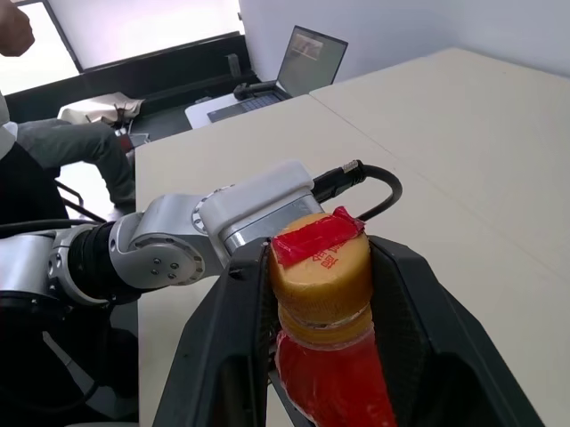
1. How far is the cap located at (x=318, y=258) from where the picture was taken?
8.9 cm
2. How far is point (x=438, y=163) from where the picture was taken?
48.4 cm
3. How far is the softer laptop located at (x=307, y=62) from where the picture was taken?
103.5 cm
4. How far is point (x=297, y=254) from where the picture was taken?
9.0 cm
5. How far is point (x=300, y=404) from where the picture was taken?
11.3 cm
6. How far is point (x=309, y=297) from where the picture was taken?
8.5 cm
